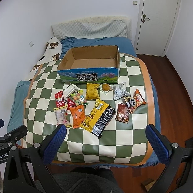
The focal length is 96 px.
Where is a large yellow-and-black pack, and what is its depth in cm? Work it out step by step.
Location: (98, 117)
Edges: (89, 132), (107, 103)
Apparent size = √((107 - 89)² + (132 - 103)²) = 34 px
Real size ≈ 17.6 cm
Distance = focal length × real size / apparent size = 96 × 17.6 / 34 = 49.7 cm
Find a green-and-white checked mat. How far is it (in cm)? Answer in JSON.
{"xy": [122, 140], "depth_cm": 43.3}
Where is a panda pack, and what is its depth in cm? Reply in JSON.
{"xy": [135, 103], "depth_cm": 49.6}
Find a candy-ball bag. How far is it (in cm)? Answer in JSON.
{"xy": [79, 98], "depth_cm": 53.1}
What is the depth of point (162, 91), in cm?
149.4
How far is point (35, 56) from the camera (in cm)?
104.5
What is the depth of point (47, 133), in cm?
42.8
